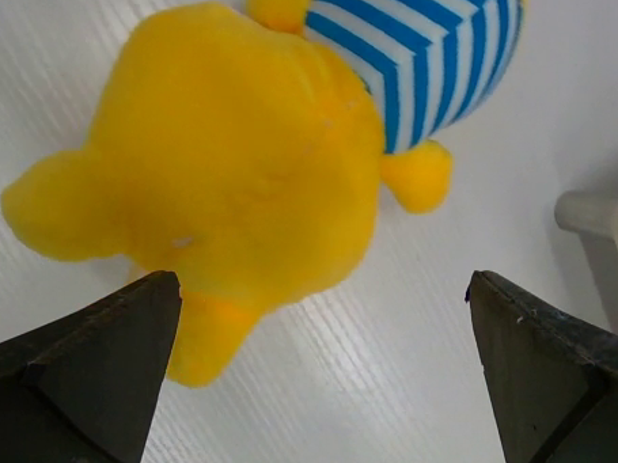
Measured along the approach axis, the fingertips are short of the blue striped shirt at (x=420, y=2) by 8.8 centimetres.
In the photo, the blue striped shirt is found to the right of the gripper.
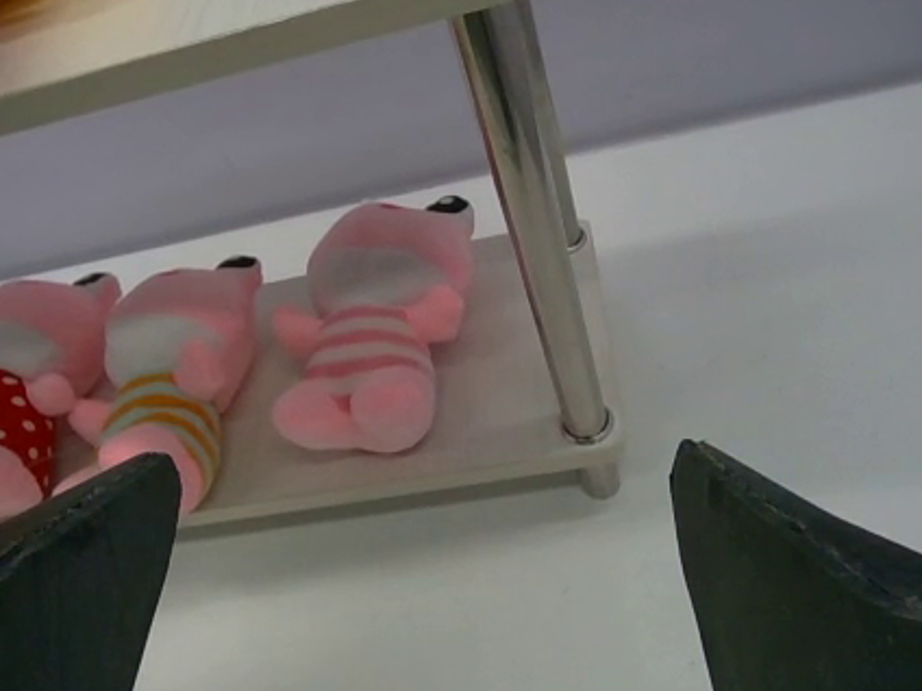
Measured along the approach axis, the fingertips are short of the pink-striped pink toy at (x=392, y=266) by 28.6 centimetres.
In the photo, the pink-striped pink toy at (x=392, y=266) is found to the left of the gripper.
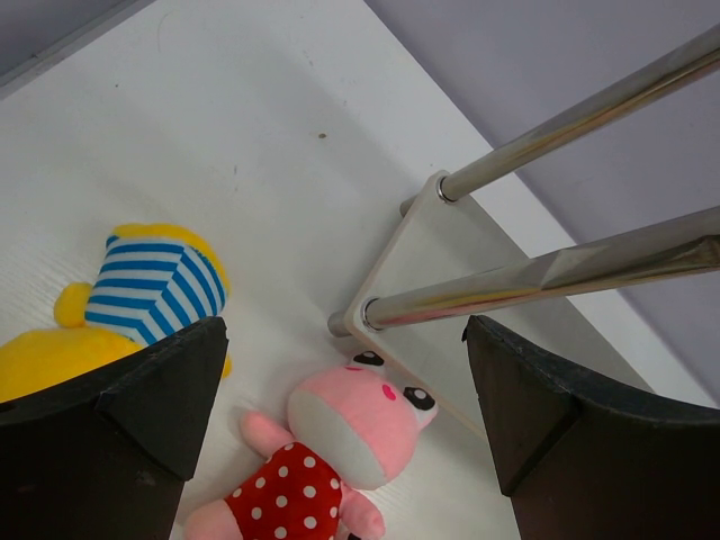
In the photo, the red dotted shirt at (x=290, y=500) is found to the left of the gripper.
